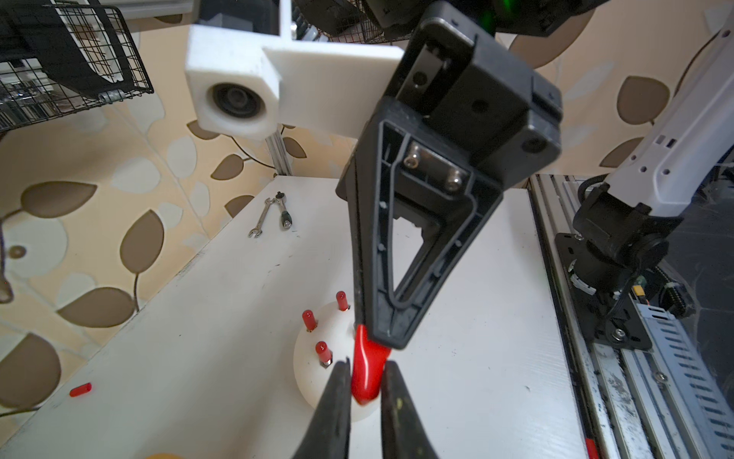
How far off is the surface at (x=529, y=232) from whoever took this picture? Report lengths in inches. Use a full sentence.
Relative to the camera, the surface at (x=529, y=232) sits at a depth of 19.5 in.
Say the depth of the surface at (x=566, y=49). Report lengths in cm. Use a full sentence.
The surface at (x=566, y=49) lies at roughly 48.5 cm from the camera.
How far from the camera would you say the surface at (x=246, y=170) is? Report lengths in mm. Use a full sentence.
Measured from the camera, the surface at (x=246, y=170) is 726 mm away.
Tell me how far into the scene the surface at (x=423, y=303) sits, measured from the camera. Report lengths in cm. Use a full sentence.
The z-distance from the camera to the surface at (x=423, y=303) is 10.5 cm.
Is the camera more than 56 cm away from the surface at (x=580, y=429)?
nope
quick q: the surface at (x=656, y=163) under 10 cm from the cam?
nope
